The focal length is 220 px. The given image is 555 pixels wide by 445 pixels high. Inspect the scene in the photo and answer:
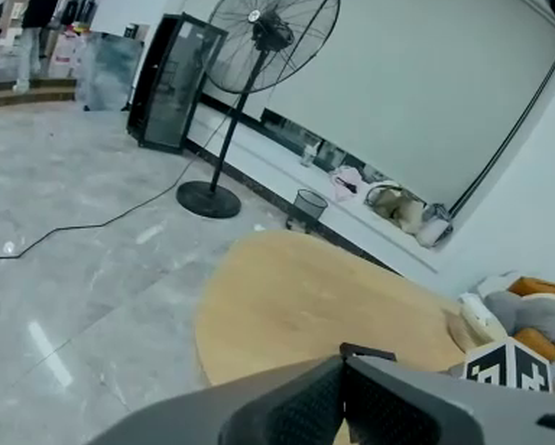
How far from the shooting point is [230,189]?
168.7 centimetres

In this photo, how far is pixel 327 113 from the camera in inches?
60.85

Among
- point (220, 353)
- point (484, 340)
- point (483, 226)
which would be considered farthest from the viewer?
point (483, 226)

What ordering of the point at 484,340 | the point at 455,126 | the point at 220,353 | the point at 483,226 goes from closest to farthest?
the point at 220,353, the point at 484,340, the point at 483,226, the point at 455,126

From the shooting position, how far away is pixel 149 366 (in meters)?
0.548

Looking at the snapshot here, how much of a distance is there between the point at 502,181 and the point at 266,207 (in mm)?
1638

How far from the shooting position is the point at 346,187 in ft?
4.826

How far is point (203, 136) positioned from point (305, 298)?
1.904 metres

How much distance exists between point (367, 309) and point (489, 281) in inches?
51.16

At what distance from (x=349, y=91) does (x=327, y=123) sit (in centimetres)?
28.1

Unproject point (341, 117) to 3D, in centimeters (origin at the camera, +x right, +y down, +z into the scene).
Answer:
(43.7, -78.6, 150.6)

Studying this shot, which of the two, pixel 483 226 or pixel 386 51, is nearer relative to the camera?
pixel 483 226

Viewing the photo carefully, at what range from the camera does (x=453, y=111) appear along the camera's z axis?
1126 mm

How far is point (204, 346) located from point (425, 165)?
1.666m

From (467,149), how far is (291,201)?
1355 mm

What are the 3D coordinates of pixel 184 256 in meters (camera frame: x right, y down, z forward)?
(-0.414, 0.141, 0.966)

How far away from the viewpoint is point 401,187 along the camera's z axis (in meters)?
1.386

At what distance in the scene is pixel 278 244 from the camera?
0.491 meters

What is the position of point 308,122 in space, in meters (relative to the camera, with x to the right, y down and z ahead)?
(0.211, -0.777, 1.628)

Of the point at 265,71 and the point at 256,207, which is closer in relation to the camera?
the point at 265,71

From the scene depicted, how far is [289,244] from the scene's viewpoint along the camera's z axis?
1.666 ft

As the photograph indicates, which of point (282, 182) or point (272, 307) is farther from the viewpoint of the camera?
point (282, 182)

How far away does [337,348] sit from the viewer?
300 mm
